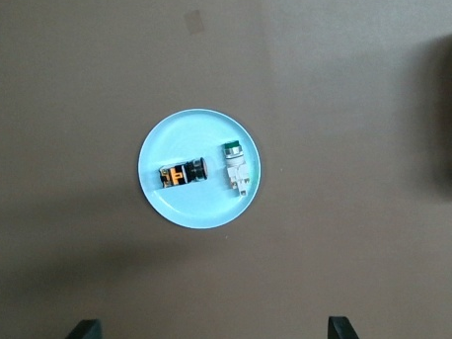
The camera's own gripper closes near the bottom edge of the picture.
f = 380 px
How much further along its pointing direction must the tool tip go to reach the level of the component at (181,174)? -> approx. 408 mm
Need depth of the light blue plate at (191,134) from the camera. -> approx. 582 mm
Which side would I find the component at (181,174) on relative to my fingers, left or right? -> left
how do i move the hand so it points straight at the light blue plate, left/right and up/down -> left 67 mm / up 95 mm
